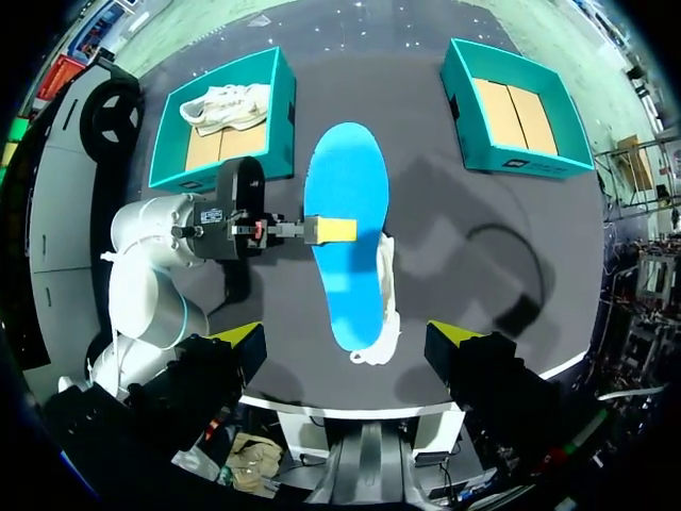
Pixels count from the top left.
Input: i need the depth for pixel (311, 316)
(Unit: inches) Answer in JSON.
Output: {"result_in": 19.6}
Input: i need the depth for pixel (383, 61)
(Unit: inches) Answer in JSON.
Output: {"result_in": 18.0}
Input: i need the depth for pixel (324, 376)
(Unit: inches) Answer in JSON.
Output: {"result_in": 19.7}
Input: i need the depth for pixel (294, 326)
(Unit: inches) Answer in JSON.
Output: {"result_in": 19.8}
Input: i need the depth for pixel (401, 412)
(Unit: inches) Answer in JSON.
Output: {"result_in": 19.1}
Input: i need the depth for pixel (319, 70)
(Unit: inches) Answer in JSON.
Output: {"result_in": 18.9}
